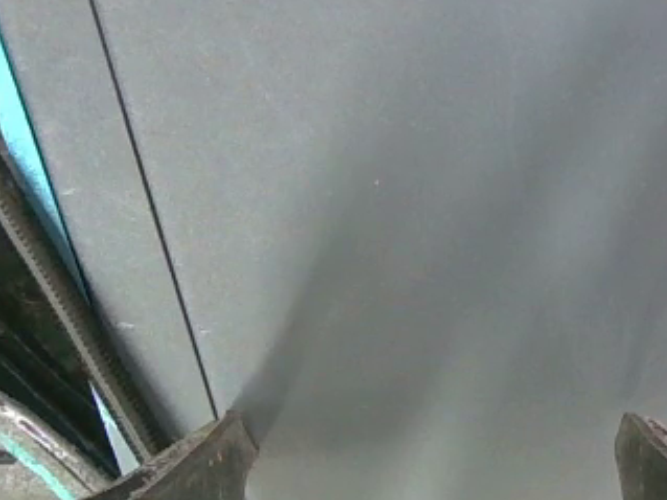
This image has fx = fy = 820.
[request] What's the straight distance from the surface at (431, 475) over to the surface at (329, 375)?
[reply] My estimate is 30 millimeters.
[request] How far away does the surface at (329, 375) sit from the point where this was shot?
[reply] 156 millimeters.
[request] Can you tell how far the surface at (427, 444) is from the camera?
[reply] Somewhere near 159 millimeters.
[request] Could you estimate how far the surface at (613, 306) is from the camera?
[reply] 151 millimeters.
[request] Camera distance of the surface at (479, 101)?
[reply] Around 144 millimeters.
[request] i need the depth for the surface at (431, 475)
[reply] Roughly 160 millimeters.
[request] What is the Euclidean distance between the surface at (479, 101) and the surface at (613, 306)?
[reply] Roughly 47 millimeters.
